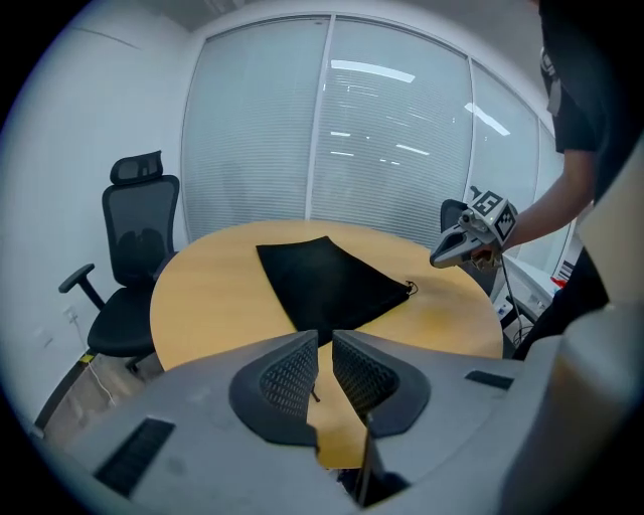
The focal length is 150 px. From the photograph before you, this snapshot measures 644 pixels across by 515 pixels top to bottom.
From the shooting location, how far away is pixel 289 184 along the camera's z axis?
0.892 metres

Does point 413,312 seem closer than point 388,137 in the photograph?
Yes

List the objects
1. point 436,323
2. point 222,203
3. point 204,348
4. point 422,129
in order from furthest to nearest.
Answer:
1. point 222,203
2. point 422,129
3. point 436,323
4. point 204,348

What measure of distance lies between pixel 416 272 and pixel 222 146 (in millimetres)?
1309

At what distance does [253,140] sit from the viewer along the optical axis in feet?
2.558

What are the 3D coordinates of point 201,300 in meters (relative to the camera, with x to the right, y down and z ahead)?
(-0.202, 0.072, 0.208)

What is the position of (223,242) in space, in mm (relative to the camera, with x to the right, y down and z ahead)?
(-318, -46, 436)

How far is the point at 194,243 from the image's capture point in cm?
40.6

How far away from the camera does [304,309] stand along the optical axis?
8.82 inches

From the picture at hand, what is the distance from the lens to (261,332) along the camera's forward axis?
179 millimetres

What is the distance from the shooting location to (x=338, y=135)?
748 millimetres

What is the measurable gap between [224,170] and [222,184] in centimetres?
10.1

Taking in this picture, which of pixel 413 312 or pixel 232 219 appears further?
pixel 232 219

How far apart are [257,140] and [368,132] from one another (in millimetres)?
691

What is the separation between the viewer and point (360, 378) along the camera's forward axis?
0.222ft

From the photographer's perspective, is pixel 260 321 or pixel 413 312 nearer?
pixel 260 321

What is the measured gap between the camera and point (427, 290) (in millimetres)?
307

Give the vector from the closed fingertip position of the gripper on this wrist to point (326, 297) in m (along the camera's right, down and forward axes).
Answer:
(-0.002, 0.016, 0.147)

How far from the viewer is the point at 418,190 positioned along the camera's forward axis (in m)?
0.831

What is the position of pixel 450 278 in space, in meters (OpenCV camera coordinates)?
(0.375, 0.062, 0.370)

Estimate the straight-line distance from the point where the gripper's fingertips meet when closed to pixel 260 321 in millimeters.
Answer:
134

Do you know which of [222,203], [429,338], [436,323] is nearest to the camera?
[429,338]

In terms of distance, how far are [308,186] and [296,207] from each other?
156 millimetres

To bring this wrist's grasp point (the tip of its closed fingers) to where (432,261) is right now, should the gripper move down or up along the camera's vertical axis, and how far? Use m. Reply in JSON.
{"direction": "up", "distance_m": 0.046}

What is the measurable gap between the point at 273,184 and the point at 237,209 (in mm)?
325

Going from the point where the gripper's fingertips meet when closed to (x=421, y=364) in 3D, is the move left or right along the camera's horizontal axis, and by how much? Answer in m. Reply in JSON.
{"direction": "right", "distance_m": 0.032}
